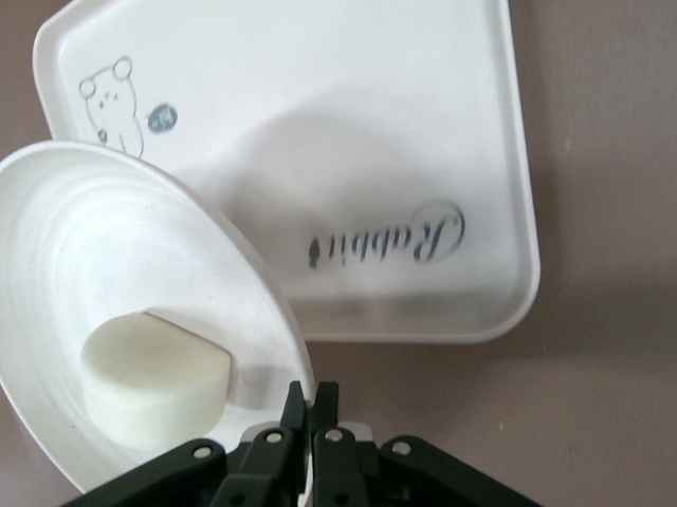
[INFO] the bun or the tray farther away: tray
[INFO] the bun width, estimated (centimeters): 6.3
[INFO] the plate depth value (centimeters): 19.4
